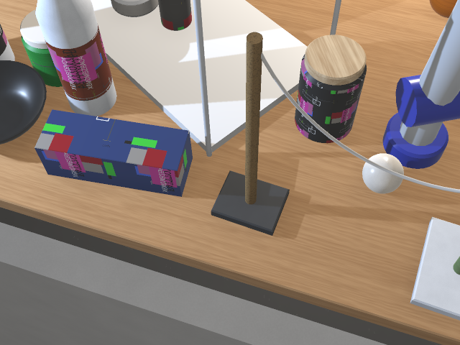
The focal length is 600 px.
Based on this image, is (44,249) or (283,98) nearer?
(44,249)

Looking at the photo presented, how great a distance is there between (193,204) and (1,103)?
1.191 ft

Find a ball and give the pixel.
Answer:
(380, 177)

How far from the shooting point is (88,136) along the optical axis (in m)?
0.835

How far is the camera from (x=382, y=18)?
1050mm

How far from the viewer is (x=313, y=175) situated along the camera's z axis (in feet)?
2.877

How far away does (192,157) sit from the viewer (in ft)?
2.925

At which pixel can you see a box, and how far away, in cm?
(116, 152), 82.0 cm

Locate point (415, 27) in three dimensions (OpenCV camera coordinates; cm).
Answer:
(32.1, -25.0, 103.7)

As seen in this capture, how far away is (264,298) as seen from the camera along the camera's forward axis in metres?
1.519

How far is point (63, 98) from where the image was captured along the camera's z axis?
3.161 feet

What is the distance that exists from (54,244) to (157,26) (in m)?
0.769

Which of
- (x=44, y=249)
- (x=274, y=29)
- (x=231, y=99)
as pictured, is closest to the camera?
(x=44, y=249)

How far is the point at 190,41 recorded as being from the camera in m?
1.006

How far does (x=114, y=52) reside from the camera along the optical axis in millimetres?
996

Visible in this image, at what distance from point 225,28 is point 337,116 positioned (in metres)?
0.289

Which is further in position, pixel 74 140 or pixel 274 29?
pixel 274 29

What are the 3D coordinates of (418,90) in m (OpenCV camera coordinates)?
(0.244, -0.106, 0.775)

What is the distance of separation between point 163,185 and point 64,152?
0.468 ft
